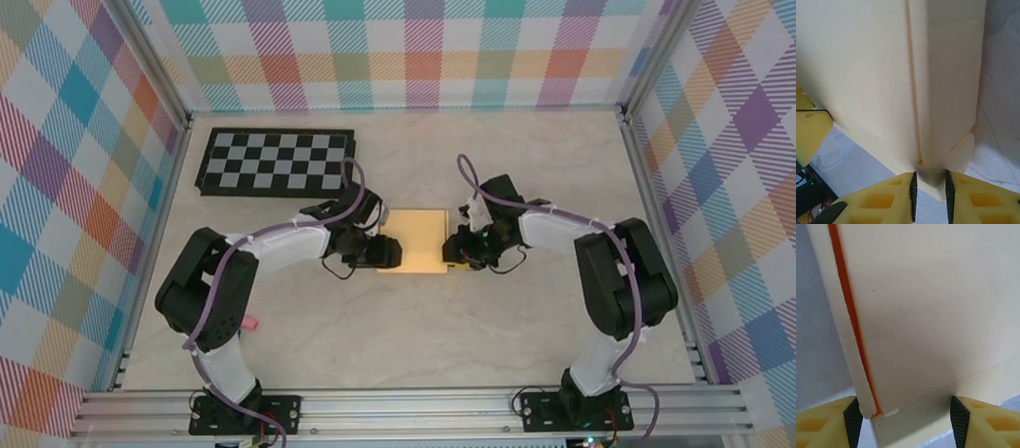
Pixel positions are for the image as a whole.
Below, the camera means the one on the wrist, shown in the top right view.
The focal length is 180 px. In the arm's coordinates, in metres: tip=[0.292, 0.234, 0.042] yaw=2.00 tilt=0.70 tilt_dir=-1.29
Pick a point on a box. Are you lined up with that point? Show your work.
Box: at (864, 70)
Going straight down, the gripper lands at: (930, 181)
Error right in the picture: about -0.027 m
Error up in the picture: about 0.055 m
Picture right, in the arm's axes = (cos(yaw), sin(yaw)) = (cos(2.00), sin(2.00)) = (-0.416, 0.909)
Picture up, in the arm's axes = (-sin(yaw), cos(yaw)) = (-0.909, -0.416)
Move = error right * picture right + error up * picture up = -0.027 * (-0.416, 0.909) + 0.055 * (-0.909, -0.416) = (-0.039, -0.047) m
Goal = tip + move = (0.292, 0.234) + (-0.039, -0.047) = (0.253, 0.187) m
Length of the move = sqrt((-0.039)^2 + (-0.047)^2) = 0.061 m
Lined up (within 0.02 m)? 0.061 >= 0.02, so no
